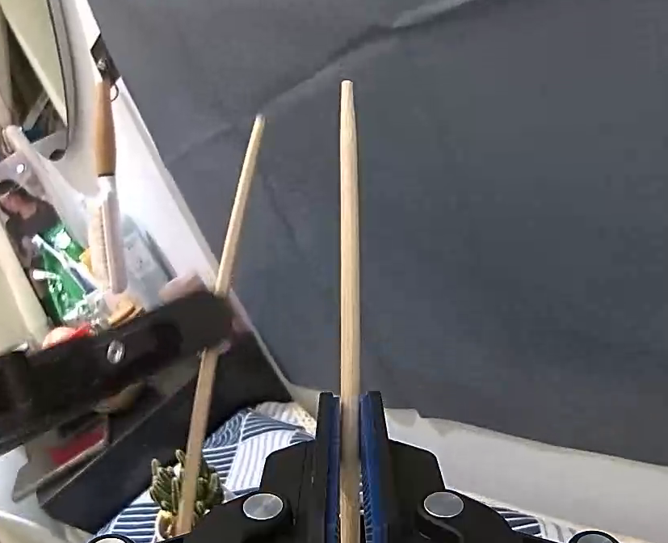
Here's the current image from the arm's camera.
Taking depth into account, the point at [431, 448] and the point at [414, 171] are 12 inches apart.
Taking depth into account, the point at [165, 423] and the point at [485, 330] are 16 inches apart.
Taking depth into account, the point at [119, 460] and the point at [23, 2] are 42 inches apart.
The distance from the camera to the point at [23, 2] is 35 inches.
In this photo, of the point at [165, 423] and the point at [405, 195], the more distant one is the point at [165, 423].
